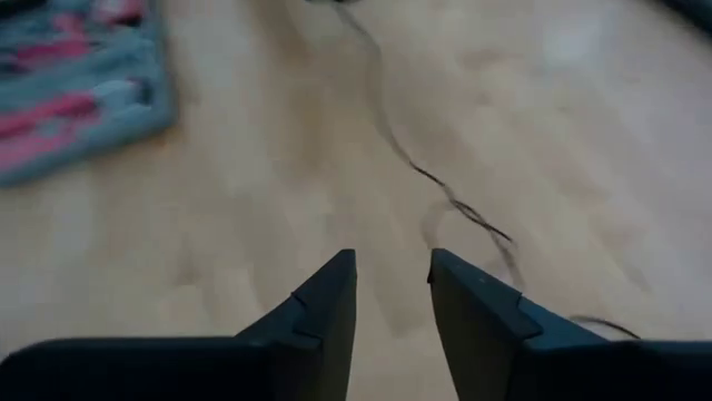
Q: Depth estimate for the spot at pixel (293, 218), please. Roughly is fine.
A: 316 mm.
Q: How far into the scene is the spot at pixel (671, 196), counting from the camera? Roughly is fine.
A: 284 mm.
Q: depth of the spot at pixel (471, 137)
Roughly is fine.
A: 331 mm.
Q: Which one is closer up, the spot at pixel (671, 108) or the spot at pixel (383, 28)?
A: The spot at pixel (671, 108).
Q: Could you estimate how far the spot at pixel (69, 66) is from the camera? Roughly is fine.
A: 409 mm.
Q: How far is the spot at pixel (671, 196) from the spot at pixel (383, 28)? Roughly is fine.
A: 318 mm.
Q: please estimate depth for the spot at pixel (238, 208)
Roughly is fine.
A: 328 mm.
